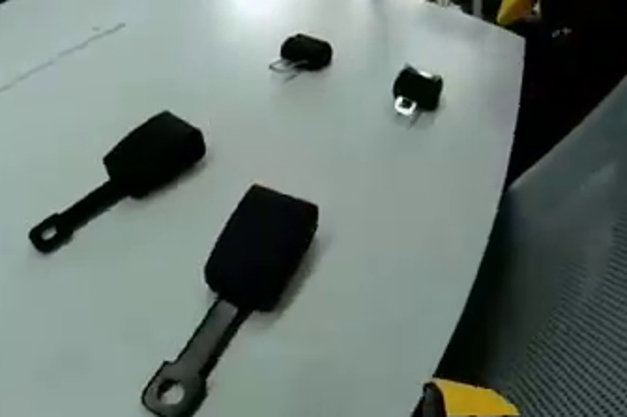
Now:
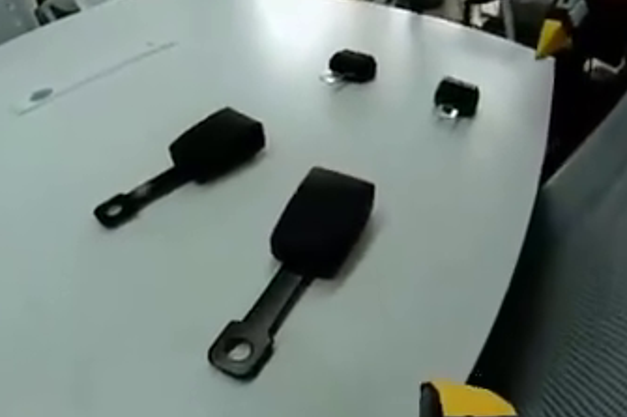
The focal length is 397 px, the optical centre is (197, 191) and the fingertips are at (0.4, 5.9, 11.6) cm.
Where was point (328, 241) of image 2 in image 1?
[265, 273]
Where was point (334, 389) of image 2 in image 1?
out of view
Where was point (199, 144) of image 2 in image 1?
[133, 158]
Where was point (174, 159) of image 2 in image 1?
[110, 173]
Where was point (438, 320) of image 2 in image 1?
[385, 349]
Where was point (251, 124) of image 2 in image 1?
[189, 131]
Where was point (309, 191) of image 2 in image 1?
[246, 214]
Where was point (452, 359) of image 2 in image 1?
[398, 390]
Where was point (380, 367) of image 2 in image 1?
[322, 401]
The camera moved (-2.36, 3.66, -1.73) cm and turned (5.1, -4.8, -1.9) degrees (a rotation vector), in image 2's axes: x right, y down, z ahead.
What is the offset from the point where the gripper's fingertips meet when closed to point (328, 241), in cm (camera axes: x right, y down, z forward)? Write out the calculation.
Same point in image 1: (265, 273)
Lens distortion: small
Without the rotation = (265, 273) rotated by (-5.1, 4.8, 1.9) degrees = (298, 315)
Parallax in y = 315 - 241 = 74 px
Pixels from centre = 315 - 191 = 124 px
Depth = (focal length · move down - pixels from centre · move ahead) / parallax = (397 · 3.66 - 124 · (-1.73)) / 74 = (1453.02 - (-214.52)) / 74 = 1667.54 / 74 = 22.5 cm
Right of the camera ≈ 7.7 cm
Down from the camera ≈ 3.0 cm
From the fingertips = (right, down, depth) - fingertips = (7.7, 3.0, 22.5) - (0.4, 5.9, 11.6) = (7.3, -2.9, 10.9) cm
Would closing now pinch that exact spot? no
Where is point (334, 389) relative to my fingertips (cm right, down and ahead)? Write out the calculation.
Same point in image 1: out of view, so can't triangulate
Depth by eye ≈ 18.2 cm
Right of the camera ≈ 7.2 cm
Down from the camera ≈ 10.5 cm
From the fingertips = (right, down, depth) - fingertips = (7.2, 10.5, 18.2) - (0.4, 5.9, 11.6) = (6.8, 4.6, 6.6) cm
Would closing now pinch that exact spot? no
